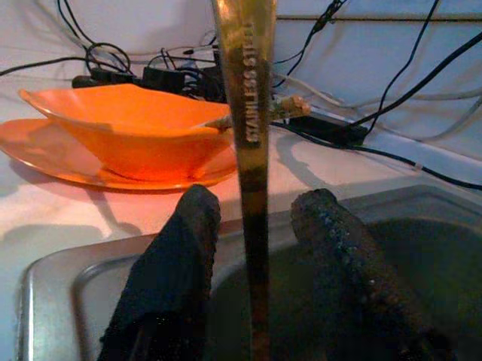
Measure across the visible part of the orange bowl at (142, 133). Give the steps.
Real size ≈ 13.4 cm
Edge pixels: (40, 111), (221, 150)
Size in the image = √((221 − 40)² + (150 − 111)²) = 185 px
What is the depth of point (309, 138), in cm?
49.4
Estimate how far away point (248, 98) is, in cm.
6.2
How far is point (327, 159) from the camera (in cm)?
42.6
